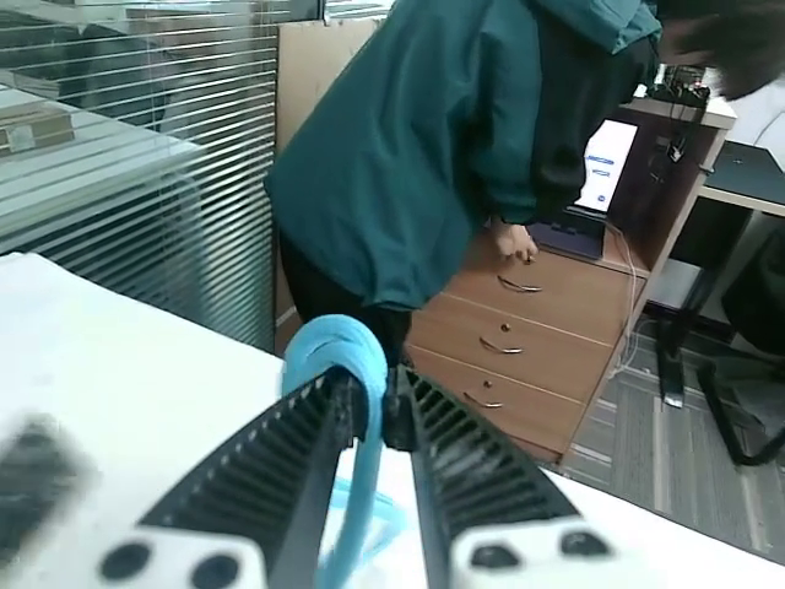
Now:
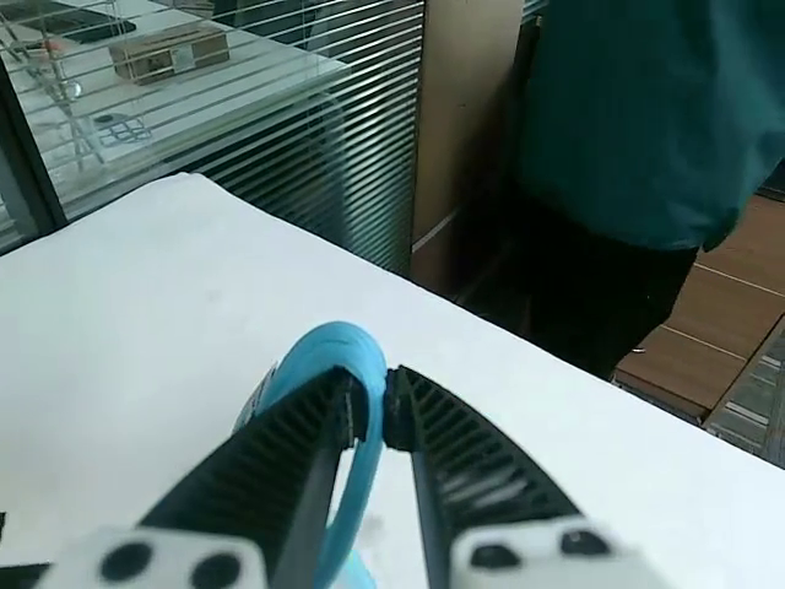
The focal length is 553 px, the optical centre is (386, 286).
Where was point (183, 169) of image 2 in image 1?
[17, 250]
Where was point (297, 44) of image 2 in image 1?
[148, 126]
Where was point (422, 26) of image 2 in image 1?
[274, 113]
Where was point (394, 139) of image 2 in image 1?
[255, 215]
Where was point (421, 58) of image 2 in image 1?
[275, 142]
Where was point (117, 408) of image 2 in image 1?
out of view
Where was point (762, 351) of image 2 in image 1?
[597, 395]
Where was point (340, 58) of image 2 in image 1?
[193, 140]
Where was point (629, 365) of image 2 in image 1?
hidden
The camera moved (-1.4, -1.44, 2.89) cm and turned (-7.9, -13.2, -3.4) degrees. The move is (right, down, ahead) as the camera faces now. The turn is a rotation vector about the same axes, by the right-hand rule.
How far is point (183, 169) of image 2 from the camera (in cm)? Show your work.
In image 1: (17, 250)
Lens distortion: small
Without the rotation = (17, 250) rotated by (7.9, 13.2, 3.4) degrees = (179, 164)
Disparity in y = 164 − 169 = -5 px, too small to triangulate
Estimated depth ≈ 76.1 cm
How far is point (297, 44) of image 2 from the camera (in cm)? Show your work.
In image 1: (148, 126)
Lens distortion: small
Without the rotation = (148, 126) rotated by (7.9, 13.2, 3.4) degrees = (291, 43)
Disparity in x = 291 − 297 = -6 px, too small to triangulate
Estimated depth ≈ 82.5 cm
